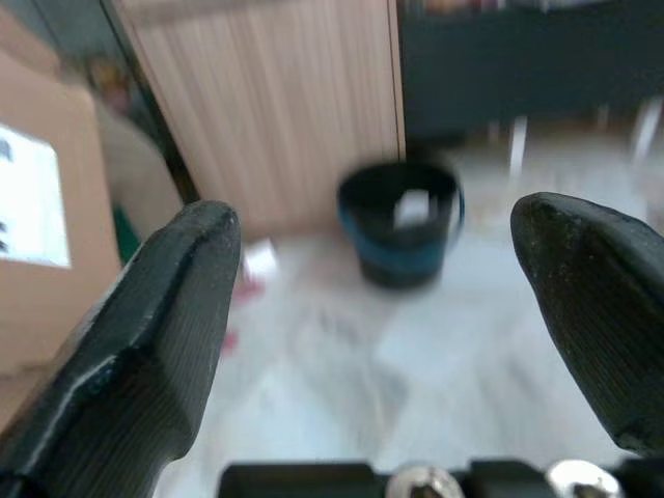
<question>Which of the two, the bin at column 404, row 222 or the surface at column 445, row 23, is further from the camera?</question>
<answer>the surface at column 445, row 23</answer>
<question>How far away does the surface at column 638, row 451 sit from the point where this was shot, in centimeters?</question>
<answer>That's 6.6 centimeters.</answer>
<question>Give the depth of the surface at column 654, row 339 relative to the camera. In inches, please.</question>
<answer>2.4 inches.</answer>
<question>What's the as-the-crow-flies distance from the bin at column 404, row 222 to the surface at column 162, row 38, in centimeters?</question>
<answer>~66.8 centimeters</answer>
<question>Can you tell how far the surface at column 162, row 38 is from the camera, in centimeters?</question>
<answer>I'd say 93.0 centimeters.</answer>
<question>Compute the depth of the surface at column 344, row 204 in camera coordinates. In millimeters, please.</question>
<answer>Around 1075 millimeters.</answer>
